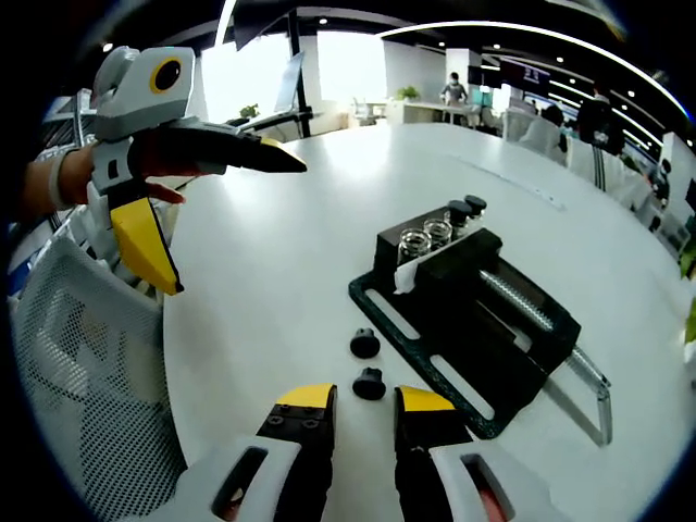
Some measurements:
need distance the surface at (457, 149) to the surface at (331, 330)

roughly 58.9 centimeters

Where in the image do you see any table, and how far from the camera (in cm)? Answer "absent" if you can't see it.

(272, 240), 24.4 centimeters

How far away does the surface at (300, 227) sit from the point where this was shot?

The camera is 25.9 centimeters from the surface at (300, 227).

